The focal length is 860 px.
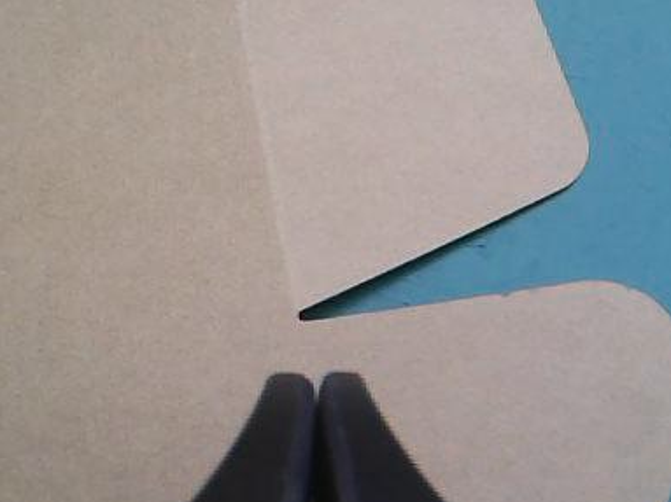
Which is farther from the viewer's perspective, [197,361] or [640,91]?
[640,91]

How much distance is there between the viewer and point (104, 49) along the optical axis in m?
0.269

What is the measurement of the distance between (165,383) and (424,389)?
0.067m

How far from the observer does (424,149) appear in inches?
10.17

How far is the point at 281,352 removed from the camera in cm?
22.8

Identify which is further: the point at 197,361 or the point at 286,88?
the point at 286,88

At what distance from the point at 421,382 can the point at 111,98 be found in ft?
0.413

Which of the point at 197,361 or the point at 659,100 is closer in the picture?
the point at 197,361

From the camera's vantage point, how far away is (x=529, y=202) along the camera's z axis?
0.252m

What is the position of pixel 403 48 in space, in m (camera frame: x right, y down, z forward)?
(0.022, -0.065, 0.275)

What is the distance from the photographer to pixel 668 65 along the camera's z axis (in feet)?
0.910

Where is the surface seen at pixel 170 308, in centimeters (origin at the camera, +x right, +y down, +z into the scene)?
(-4.4, 1.5, 23.1)

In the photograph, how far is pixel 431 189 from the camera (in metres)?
0.252

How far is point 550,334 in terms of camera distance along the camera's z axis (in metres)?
0.234

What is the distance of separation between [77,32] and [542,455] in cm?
18.7

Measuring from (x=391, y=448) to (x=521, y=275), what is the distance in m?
0.152

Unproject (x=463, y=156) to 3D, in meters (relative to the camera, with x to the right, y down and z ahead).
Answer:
(0.038, -0.028, 0.258)

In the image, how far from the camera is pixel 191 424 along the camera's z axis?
218mm

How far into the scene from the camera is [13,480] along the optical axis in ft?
0.689

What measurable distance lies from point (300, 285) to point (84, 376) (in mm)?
61
